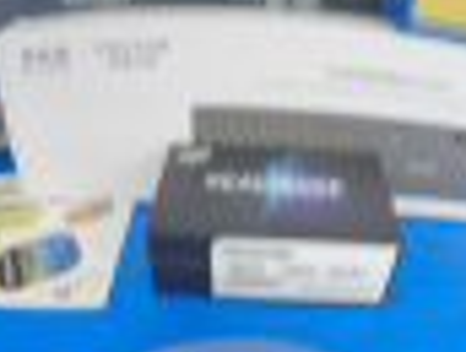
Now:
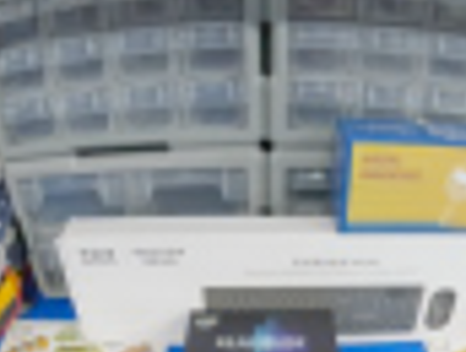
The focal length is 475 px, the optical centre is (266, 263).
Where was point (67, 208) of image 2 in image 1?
[17, 10]
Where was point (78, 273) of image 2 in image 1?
[16, 86]
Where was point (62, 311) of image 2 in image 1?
[2, 165]
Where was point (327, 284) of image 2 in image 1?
[375, 113]
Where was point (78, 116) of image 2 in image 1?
out of view
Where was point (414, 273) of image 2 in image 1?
out of view
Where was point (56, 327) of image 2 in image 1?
out of view
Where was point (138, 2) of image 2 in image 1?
out of view
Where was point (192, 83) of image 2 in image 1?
out of view
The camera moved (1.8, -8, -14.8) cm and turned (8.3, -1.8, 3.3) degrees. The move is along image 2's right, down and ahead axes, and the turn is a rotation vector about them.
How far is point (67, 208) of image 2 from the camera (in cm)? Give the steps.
In image 1: (17, 10)
Lens distortion: too large to triangulate
Estimated depth ≈ 48.0 cm
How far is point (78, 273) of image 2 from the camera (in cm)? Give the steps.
In image 1: (16, 86)
Lens distortion: too large to triangulate
Estimated depth ≈ 45.2 cm
